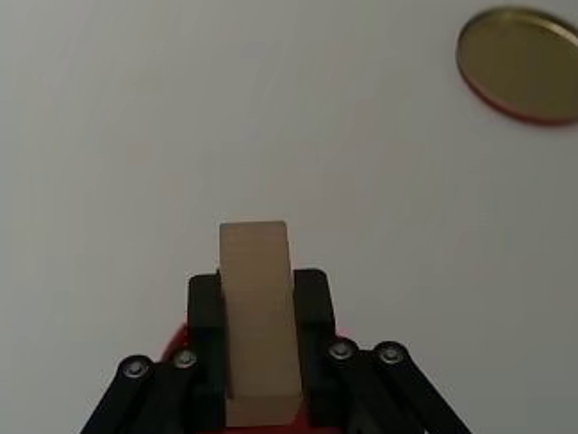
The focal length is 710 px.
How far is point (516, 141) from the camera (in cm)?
27.2
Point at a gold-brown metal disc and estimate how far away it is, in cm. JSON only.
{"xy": [530, 63], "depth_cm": 28.9}
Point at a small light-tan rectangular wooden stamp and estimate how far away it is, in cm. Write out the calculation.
Position in the image: (255, 290)
Endpoints: (254, 222), (265, 426)
Apparent size = √((265 − 254)² + (426 − 222)²) = 204 px
Real size ≈ 4.6 cm
Distance = focal length × real size / apparent size = 710 × 4.6 / 204 = 16.0 cm
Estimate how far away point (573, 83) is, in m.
0.284
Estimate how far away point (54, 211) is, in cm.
24.9
